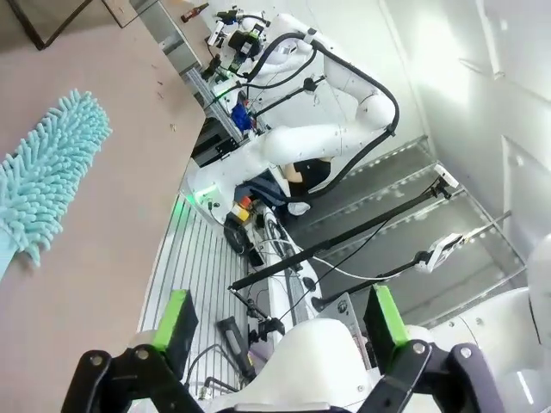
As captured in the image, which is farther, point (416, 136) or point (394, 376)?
point (416, 136)

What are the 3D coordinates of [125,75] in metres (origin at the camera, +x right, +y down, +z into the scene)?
(-0.365, -0.330, 0.649)

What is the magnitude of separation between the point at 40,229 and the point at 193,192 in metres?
0.740

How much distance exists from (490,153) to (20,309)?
10.621 feet

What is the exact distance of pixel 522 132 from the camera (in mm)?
1792

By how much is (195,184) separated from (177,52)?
2361 millimetres

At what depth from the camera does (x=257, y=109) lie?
278.1cm

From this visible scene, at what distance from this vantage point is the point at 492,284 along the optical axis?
7.959ft

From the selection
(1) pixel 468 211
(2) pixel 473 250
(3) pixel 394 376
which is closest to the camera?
(3) pixel 394 376

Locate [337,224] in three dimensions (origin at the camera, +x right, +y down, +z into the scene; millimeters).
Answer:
(729, 152, 3635)

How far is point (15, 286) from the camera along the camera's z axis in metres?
0.243

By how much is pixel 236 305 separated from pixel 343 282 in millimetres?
2303

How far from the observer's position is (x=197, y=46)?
5.949ft

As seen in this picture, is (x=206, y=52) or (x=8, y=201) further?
(x=206, y=52)

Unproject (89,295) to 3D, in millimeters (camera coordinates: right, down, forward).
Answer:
(-238, 108, 342)

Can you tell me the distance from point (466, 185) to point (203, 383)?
3.723m

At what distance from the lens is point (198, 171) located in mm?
1047

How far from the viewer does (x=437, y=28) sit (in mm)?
2100

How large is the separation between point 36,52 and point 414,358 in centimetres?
62.8

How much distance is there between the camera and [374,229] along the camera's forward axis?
10.936ft

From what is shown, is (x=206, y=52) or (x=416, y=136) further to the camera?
(x=416, y=136)

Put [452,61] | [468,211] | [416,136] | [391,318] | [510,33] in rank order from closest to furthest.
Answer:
[391,318] → [510,33] → [452,61] → [468,211] → [416,136]

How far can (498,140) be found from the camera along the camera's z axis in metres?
2.198
